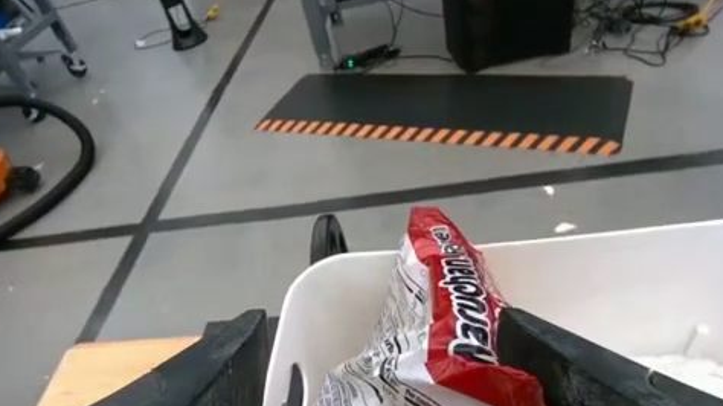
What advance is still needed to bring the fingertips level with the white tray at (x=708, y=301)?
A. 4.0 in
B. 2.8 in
B. 2.8 in

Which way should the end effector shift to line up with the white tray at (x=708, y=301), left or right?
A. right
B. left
A. right

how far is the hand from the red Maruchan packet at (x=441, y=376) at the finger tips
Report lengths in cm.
1.6 cm.

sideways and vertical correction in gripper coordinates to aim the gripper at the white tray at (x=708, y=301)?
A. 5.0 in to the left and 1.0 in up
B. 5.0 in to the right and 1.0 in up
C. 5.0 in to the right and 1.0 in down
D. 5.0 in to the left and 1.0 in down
C. 5.0 in to the right and 1.0 in down

